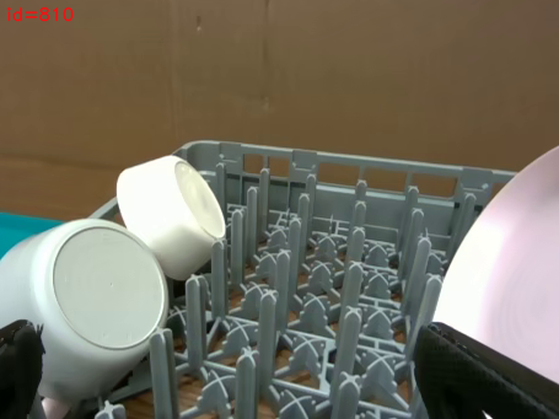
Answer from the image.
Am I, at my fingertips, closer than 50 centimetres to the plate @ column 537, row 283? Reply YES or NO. YES
